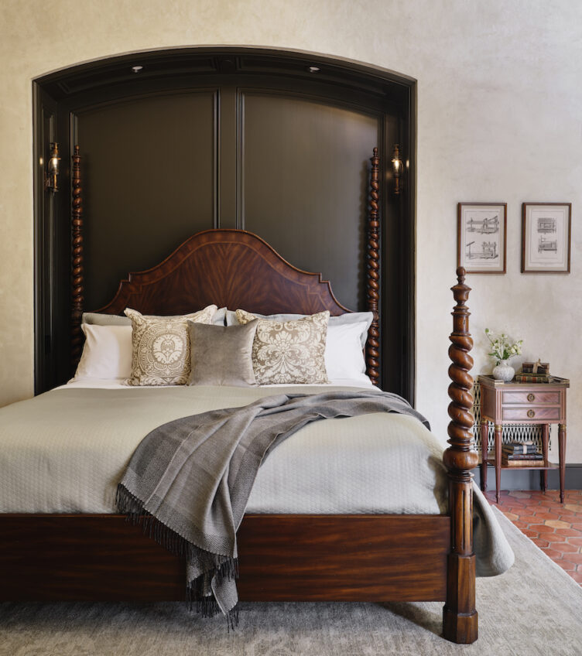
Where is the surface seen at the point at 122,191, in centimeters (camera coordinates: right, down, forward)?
(-124, -100, 420)

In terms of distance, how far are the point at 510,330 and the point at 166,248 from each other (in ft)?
8.19

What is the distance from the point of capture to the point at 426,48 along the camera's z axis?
12.5ft

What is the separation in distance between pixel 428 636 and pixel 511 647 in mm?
276

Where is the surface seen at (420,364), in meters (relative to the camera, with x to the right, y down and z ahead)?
(0.87, 0.25, 3.85)

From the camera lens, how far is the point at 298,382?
333 centimetres

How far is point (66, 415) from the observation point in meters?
2.31

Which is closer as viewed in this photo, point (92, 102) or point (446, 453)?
point (446, 453)

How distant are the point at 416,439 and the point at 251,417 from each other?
0.62 m

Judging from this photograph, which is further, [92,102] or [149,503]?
[92,102]

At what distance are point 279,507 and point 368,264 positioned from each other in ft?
8.17

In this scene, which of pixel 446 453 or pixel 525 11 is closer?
pixel 446 453

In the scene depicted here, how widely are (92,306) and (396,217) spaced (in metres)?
2.34

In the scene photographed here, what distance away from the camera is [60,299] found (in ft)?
13.6

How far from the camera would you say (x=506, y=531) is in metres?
3.05

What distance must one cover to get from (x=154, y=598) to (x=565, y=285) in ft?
10.6

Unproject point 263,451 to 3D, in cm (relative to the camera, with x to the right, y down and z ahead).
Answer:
(-10, 43, 198)

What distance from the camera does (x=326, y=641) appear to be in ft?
6.57

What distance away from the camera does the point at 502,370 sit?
3.63 meters

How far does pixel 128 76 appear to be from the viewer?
4.08m

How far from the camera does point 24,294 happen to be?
3803 millimetres
